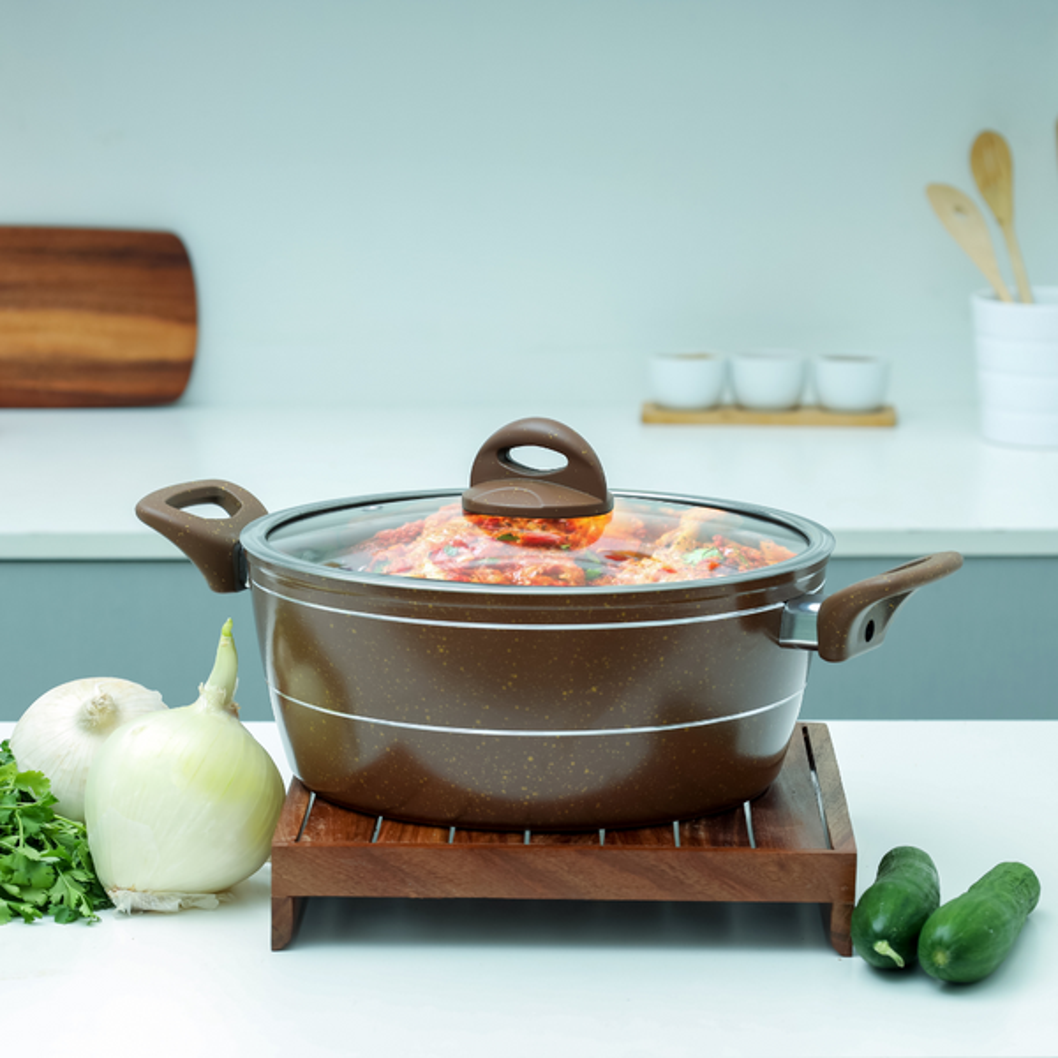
> Quick one: is the white onion at (x=184, y=801) under 5 centimetres wide?
no
> Regardless of distance from the camera, is the wooden serving tray at (x=589, y=861) or the white onion at (x=184, y=801) bigger? Reply in plain English.
The wooden serving tray, in real size.
> What's the biggest dimension of the glass lid at (x=538, y=529)? Reply in plain English.
Probably 24.3 centimetres.
> Estimate the green cucumber at (x=896, y=908)'s real width, not how big it looks in the image. Reply in plain English.
Best guess: 2.8 centimetres.
> If I'm looking through this camera, how far away is the brown casserole pot? Reply in plain English.
The depth is 85.4 centimetres.
